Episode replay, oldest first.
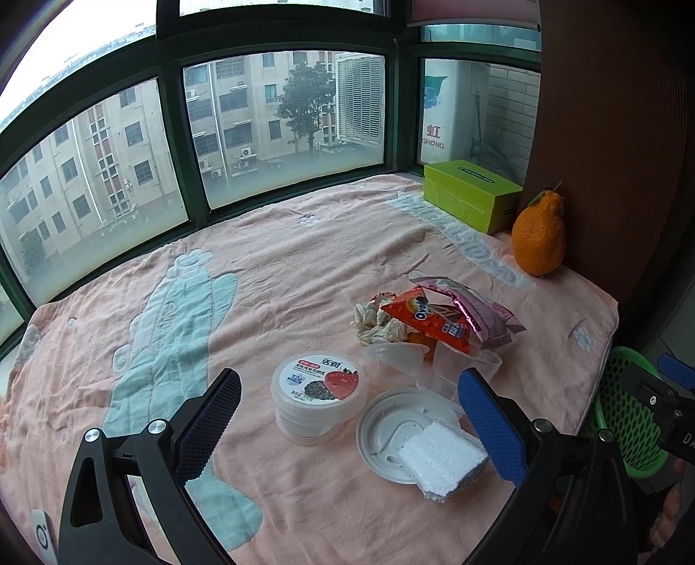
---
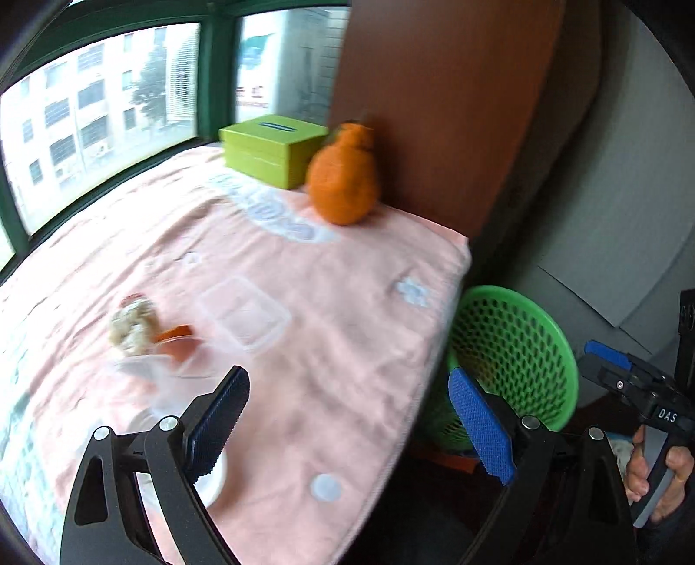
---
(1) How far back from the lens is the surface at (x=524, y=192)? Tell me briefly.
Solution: 0.540 metres or so.
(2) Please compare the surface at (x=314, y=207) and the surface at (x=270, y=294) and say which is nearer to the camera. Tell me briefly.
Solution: Looks like the surface at (x=270, y=294).
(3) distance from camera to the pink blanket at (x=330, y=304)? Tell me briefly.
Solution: Looks like 0.285 metres.
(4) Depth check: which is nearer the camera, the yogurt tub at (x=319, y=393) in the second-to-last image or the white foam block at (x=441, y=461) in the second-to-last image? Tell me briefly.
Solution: the white foam block
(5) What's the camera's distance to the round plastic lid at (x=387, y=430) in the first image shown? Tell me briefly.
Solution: Around 0.226 metres.
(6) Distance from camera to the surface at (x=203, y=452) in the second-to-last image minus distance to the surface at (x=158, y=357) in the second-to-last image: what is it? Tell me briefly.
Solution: Just about -0.223 metres.
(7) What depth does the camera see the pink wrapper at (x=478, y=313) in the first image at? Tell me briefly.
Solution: 0.248 metres.
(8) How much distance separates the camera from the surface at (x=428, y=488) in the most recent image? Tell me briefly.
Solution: 0.285 metres from the camera.
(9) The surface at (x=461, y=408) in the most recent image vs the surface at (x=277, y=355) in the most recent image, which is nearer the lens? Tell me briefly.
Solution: The surface at (x=461, y=408) in the most recent image.
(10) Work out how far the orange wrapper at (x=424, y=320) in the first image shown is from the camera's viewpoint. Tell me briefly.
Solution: 0.230 metres.
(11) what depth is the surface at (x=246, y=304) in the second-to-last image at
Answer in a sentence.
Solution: The depth is 0.363 metres.
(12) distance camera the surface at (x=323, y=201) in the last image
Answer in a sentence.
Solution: It's 0.348 metres away.
